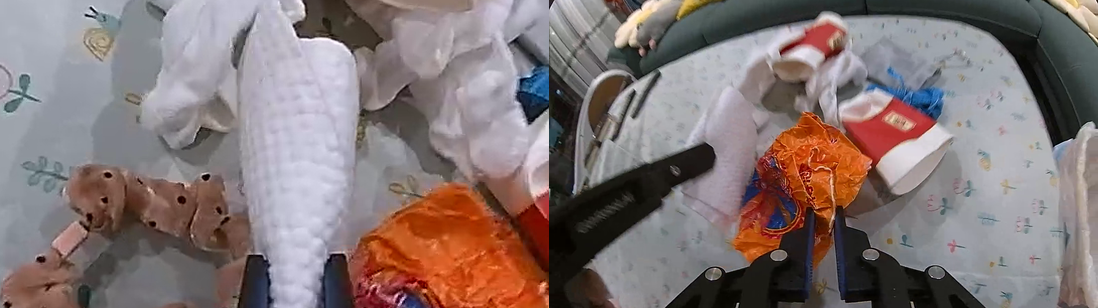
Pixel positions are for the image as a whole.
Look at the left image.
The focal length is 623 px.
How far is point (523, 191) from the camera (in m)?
0.19
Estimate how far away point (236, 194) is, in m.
0.20
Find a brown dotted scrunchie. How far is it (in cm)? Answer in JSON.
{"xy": [121, 274], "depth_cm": 18.4}
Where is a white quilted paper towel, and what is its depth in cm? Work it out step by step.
Position in the image: (298, 151)
Opposite edges: (243, 179), (352, 179)
Apparent span = 352 - 243 = 109 px
Real span ≈ 2.3 cm
Depth = focal length * real span / apparent span = 623 * 2.3 / 109 = 13.1 cm
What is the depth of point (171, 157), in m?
0.21
